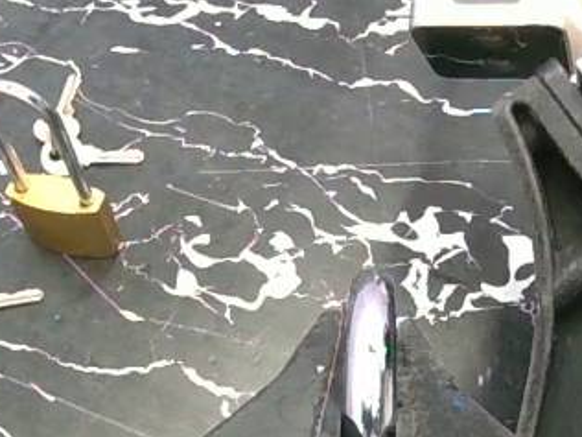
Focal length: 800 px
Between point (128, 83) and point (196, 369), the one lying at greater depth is point (128, 83).
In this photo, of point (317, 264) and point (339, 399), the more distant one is point (317, 264).
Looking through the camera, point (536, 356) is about 15.4 centimeters away.
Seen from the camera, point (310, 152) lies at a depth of 29.0 centimeters.
